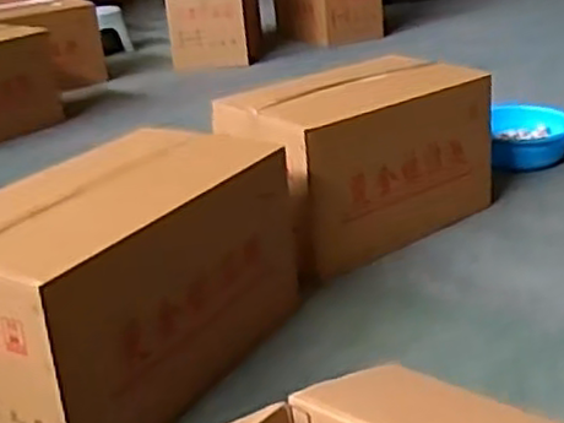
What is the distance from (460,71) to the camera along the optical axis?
212.8cm

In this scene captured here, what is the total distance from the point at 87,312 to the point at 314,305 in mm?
625

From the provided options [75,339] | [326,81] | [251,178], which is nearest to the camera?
[75,339]

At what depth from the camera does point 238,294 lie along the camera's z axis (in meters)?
1.71

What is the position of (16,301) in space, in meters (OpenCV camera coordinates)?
(-0.401, 0.134, 1.316)

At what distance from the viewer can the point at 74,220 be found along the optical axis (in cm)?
154.1

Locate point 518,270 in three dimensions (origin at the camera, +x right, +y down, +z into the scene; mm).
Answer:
(563, 142, 1919)

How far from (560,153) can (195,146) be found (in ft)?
4.40

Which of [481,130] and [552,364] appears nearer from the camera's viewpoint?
[552,364]

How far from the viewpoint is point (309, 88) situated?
7.058 ft

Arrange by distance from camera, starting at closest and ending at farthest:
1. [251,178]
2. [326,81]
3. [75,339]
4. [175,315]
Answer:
[75,339] → [175,315] → [251,178] → [326,81]

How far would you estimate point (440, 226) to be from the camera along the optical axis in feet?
7.09

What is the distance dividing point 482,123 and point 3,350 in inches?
53.06

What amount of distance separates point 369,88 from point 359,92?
0.124 ft

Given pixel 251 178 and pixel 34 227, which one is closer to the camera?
pixel 34 227

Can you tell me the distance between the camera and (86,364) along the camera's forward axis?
139.9 cm

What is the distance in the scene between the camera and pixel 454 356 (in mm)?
1664

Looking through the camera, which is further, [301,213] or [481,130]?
[481,130]

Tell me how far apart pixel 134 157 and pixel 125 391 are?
0.44 m

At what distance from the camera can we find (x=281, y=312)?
71.71 inches

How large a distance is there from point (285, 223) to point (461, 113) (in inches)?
25.28

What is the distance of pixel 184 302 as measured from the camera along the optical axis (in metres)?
1.59

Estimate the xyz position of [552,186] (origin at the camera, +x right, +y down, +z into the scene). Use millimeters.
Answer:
(796, -70, 2344)
